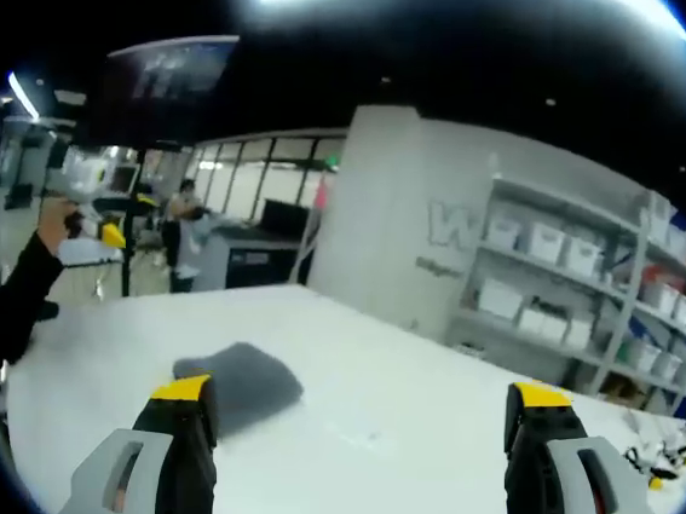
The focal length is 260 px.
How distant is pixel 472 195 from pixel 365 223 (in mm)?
1199

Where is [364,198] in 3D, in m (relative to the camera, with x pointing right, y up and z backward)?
(0.242, 0.655, -2.835)

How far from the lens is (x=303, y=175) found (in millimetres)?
4014

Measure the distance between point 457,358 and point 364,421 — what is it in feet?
1.768

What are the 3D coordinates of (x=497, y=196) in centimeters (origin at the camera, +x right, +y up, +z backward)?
(151.0, 61.3, -214.6)

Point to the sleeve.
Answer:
(6, 300)

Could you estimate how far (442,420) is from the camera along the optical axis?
17.35 inches

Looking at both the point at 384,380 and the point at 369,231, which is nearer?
the point at 384,380

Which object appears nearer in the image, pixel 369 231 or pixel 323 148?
pixel 369 231

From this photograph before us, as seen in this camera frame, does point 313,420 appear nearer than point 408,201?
Yes

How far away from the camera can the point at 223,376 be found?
1.156 ft

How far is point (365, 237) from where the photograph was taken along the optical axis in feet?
9.301

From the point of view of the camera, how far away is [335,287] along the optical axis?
2977mm

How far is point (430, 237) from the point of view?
8.327 ft

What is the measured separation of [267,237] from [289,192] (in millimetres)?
1665

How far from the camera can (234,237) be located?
88.72 inches

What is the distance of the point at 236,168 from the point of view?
4.826 m

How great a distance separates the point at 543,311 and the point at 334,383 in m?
2.432
